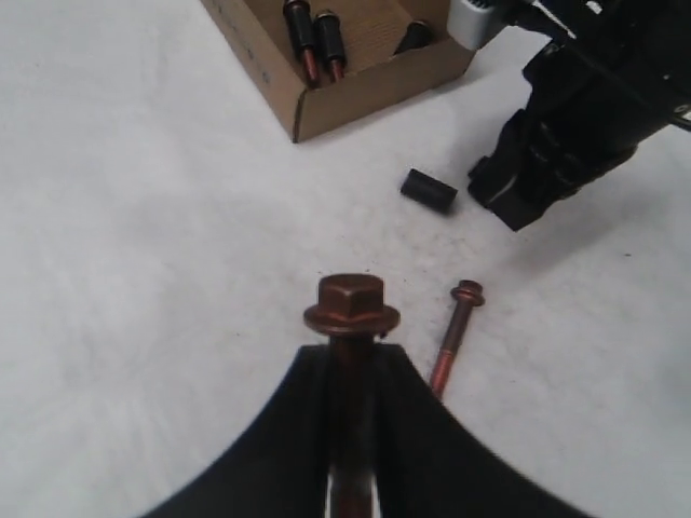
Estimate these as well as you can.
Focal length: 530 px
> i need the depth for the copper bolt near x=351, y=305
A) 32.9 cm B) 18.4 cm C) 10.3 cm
C) 10.3 cm
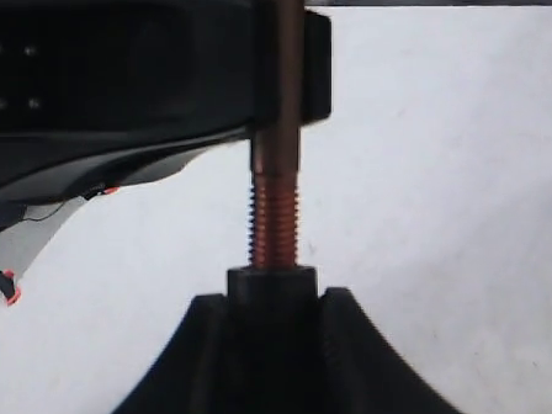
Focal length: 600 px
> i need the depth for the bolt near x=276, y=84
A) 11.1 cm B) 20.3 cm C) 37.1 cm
A) 11.1 cm
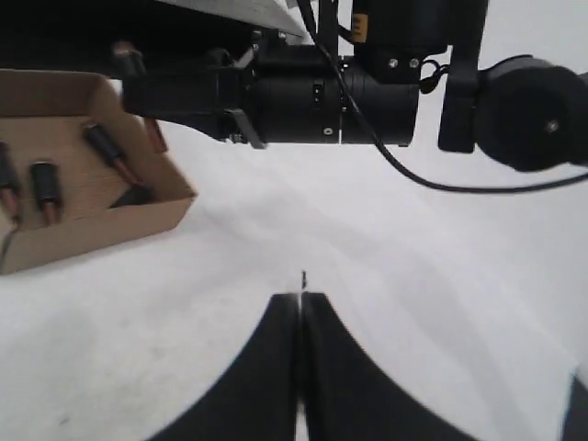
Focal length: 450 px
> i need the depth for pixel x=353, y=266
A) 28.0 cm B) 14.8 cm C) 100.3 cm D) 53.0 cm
D) 53.0 cm
